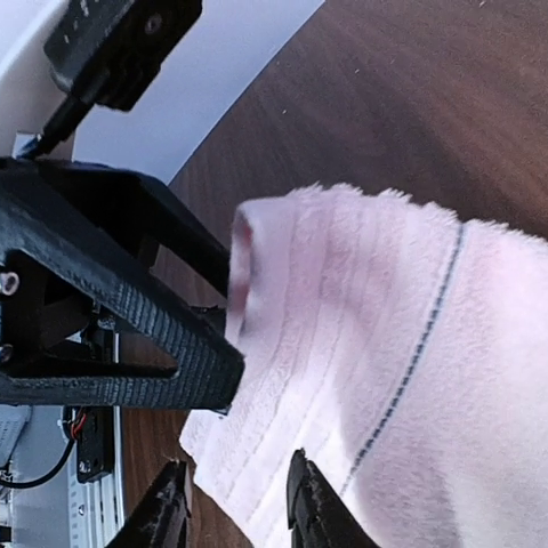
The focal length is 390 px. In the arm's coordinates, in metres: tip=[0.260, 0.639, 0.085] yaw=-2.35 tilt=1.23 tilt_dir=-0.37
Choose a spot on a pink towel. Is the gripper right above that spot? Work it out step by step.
Pink towel: pixel (413, 341)
Where the gripper would land: (353, 480)
Error right in the picture ~ 0.035 m
Error up in the picture ~ 0.042 m
Picture right, in the arm's axes = (cos(yaw), sin(yaw)) = (cos(-2.35), sin(-2.35)) = (-0.703, -0.711)
Picture up, in the arm's axes = (-sin(yaw), cos(yaw)) = (0.711, -0.703)
Move = error right * picture right + error up * picture up = 0.035 * (-0.703, -0.711) + 0.042 * (0.711, -0.703) = (0.005, -0.054) m
Target = tip + move = (0.260, 0.639) + (0.005, -0.054) = (0.265, 0.585) m
Distance to move = sqrt(0.005**2 + (-0.054)**2) = 0.054 m
Lined up (within 0.02 m)? 0.054 >= 0.02, so no
